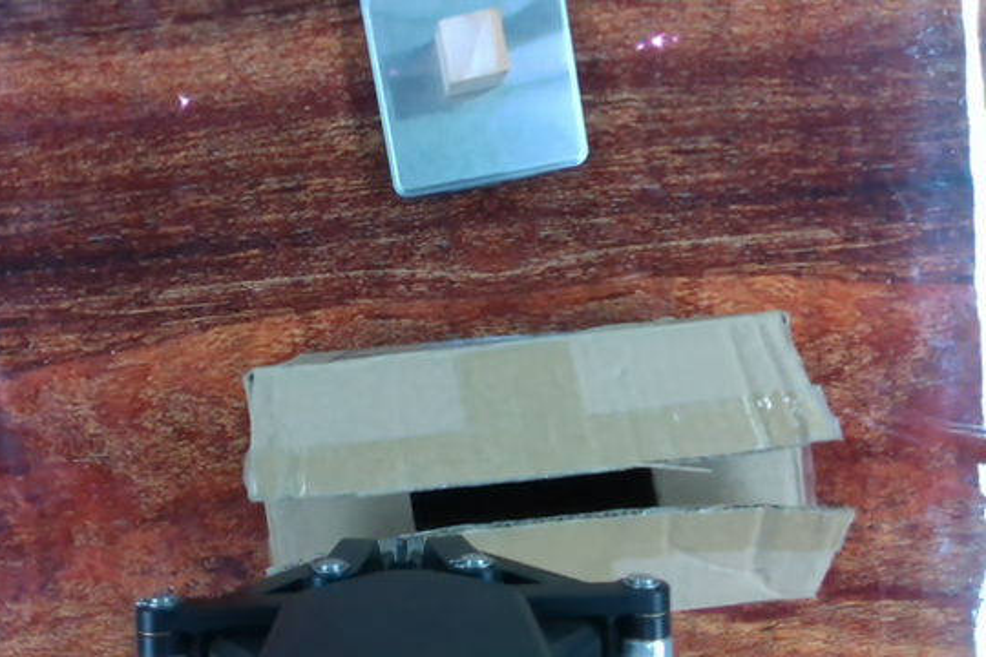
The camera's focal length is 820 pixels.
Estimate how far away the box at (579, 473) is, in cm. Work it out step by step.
Real span ≈ 21.1 cm
Edge pixels: (268, 503), (809, 452)
Apparent span = √((809 - 268)² + (503 - 452)²) = 543 px
Depth = focal length × real span / apparent span = 820 × 21.1 / 543 = 31.9 cm
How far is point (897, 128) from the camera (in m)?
0.454
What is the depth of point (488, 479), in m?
0.292
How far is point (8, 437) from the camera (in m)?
0.466
